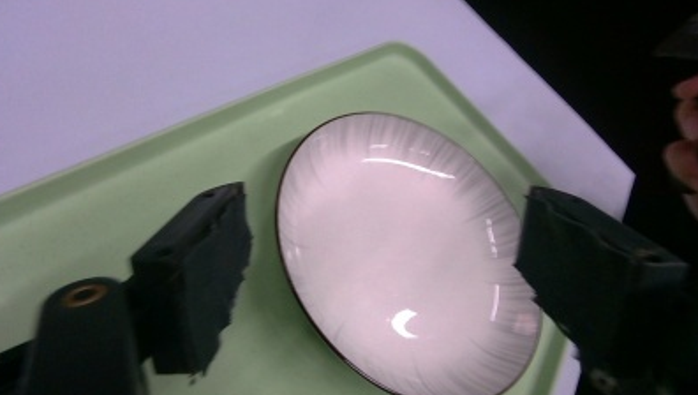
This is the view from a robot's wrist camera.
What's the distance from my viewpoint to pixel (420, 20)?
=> 43.1 cm
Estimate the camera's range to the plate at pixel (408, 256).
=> 24.7 cm
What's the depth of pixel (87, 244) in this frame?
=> 17.3 cm
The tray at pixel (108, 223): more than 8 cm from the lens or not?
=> yep
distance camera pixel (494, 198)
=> 28.0 cm
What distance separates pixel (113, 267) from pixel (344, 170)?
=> 13.8 cm
